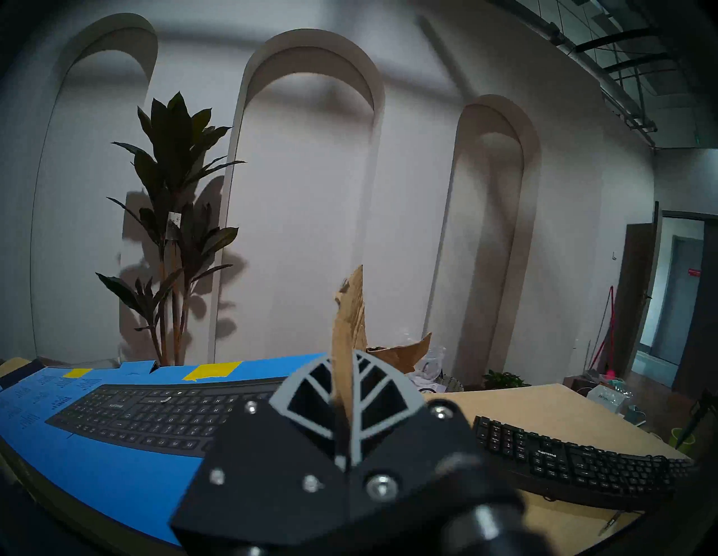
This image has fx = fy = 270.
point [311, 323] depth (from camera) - 1.76 meters
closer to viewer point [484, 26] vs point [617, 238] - Point [484, 26]
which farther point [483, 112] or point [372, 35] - Point [483, 112]
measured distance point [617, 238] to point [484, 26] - 2.61 meters
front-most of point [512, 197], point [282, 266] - Point [282, 266]
